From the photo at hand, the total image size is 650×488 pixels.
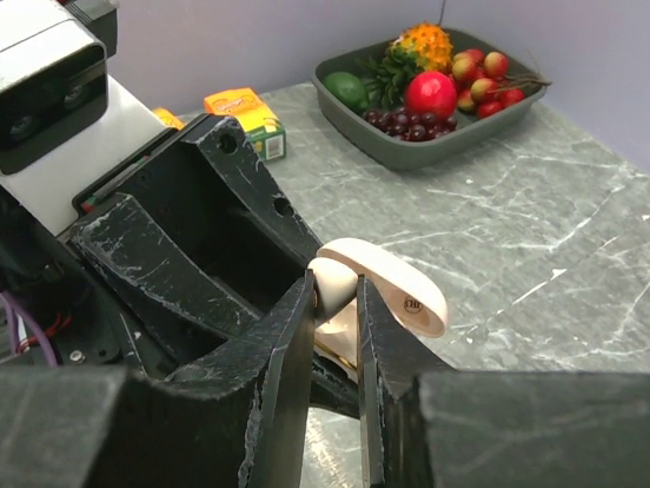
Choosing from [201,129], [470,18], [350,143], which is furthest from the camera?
[470,18]

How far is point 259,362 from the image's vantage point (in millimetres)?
83

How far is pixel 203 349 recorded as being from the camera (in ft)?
0.58

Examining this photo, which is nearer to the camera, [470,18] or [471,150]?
[471,150]

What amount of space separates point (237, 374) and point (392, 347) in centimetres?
3.0

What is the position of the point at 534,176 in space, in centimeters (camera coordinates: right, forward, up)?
(30.9, 66.5, 10.0)

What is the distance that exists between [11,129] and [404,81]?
66.3 cm

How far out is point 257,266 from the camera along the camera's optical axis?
21.2 centimetres

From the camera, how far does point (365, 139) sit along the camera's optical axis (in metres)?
0.64

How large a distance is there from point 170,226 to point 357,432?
30.9cm

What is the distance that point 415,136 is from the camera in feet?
2.07

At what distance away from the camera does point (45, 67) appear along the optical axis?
127mm

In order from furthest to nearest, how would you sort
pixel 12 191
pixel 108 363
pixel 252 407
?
pixel 108 363 > pixel 12 191 > pixel 252 407

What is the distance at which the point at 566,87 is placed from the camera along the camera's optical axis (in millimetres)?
748

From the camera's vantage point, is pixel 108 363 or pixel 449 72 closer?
pixel 108 363

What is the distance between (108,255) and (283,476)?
10.0 centimetres

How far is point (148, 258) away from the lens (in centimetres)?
15.8

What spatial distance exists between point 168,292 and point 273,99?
0.64m

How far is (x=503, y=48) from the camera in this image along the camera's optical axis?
824 mm

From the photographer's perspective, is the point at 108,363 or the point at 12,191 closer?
the point at 12,191

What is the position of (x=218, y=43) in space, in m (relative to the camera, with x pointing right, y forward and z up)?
(-0.163, 0.707, 0.307)

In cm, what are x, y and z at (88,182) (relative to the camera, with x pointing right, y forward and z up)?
(-8.5, 17.1, 2.2)

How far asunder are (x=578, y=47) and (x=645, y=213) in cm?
28.6
